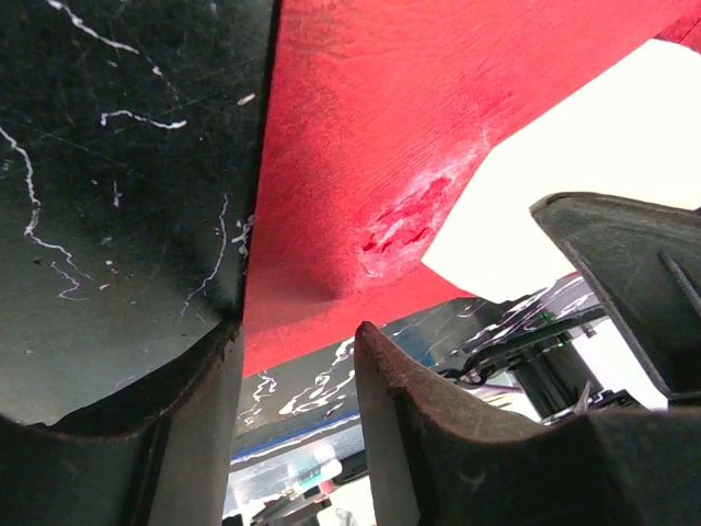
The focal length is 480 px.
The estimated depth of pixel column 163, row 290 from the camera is eleven centimetres.
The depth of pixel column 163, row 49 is six centimetres.
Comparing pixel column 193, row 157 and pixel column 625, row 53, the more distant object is pixel column 625, row 53.
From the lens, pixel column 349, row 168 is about ten centimetres away.
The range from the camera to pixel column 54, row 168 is seven centimetres.
